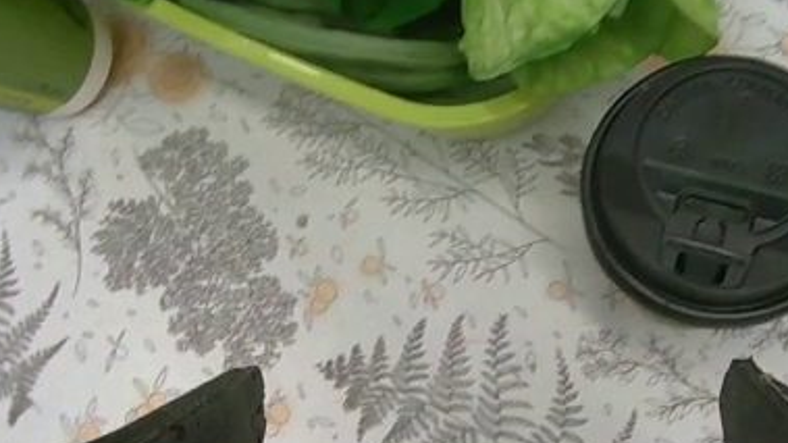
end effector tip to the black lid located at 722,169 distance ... 138 millimetres.
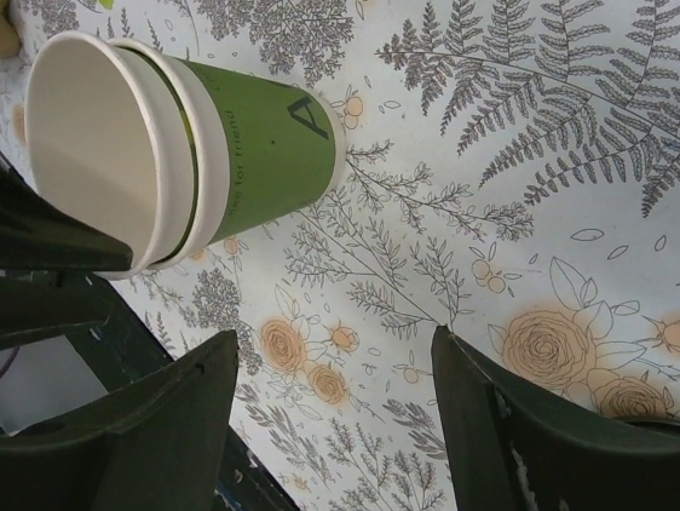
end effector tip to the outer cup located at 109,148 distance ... 129 millimetres.
